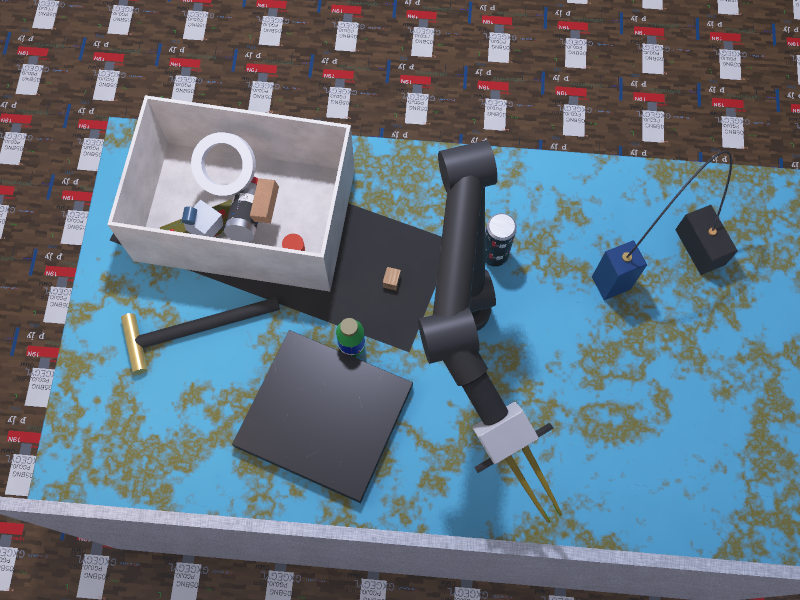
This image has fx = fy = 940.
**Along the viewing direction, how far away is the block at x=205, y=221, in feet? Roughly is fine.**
6 feet

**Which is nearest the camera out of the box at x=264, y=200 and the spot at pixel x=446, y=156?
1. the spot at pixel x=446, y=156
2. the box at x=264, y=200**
1. the spot at pixel x=446, y=156

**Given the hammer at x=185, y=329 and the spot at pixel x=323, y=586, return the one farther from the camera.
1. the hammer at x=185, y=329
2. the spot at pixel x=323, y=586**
2. the spot at pixel x=323, y=586

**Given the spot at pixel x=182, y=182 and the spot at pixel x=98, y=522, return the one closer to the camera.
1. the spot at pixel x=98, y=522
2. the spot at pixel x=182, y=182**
1. the spot at pixel x=98, y=522

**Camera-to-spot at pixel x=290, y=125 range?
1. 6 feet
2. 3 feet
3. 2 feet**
1. 6 feet

